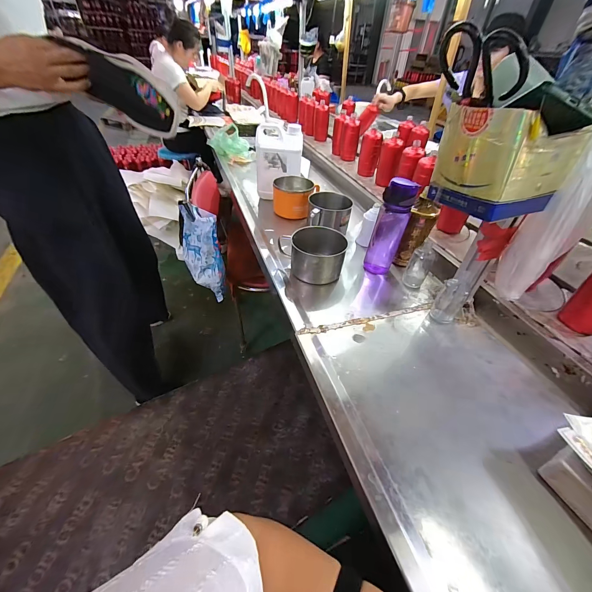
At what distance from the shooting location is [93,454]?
887mm

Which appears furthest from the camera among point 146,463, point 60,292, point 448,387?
point 146,463

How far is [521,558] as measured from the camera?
322 mm

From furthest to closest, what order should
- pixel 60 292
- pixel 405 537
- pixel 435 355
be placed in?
pixel 60 292 → pixel 435 355 → pixel 405 537

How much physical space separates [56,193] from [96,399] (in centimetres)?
77.8

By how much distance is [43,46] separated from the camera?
45.5 centimetres

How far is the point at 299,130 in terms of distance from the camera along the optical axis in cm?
89.3

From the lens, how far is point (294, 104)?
1816 millimetres

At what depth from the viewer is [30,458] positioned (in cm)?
86.8

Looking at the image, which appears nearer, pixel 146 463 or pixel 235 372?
pixel 146 463

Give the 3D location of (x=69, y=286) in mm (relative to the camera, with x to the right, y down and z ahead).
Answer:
(-628, -25, 782)

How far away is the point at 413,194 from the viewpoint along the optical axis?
597 mm

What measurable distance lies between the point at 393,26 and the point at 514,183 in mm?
1694

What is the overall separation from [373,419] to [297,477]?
1.936 ft

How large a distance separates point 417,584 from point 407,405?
21.8cm

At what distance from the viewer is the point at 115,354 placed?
37.23 inches

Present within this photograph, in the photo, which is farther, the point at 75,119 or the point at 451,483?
the point at 75,119

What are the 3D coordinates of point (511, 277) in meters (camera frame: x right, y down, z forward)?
(0.368, -0.031, 0.468)

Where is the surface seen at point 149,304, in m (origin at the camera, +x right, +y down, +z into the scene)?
(-0.562, 0.033, 1.074)

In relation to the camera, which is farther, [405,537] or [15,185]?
[15,185]

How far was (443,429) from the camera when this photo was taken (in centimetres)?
44.2

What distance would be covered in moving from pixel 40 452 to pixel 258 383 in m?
0.710

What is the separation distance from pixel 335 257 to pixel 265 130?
518 mm
